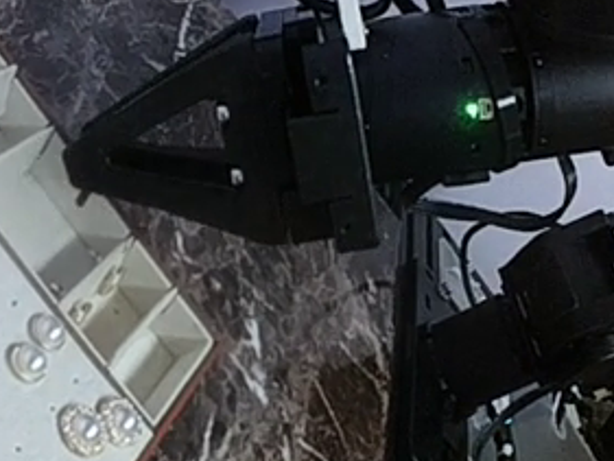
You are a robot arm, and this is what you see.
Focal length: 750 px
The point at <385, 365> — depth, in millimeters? 446 millimeters
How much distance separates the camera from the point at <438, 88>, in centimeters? 22.8 centimeters
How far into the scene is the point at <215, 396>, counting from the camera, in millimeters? 297 millimeters
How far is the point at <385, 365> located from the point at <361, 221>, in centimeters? 24.2 centimeters
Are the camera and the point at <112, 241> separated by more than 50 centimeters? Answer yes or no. No
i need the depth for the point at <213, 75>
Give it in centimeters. 22.8 centimeters
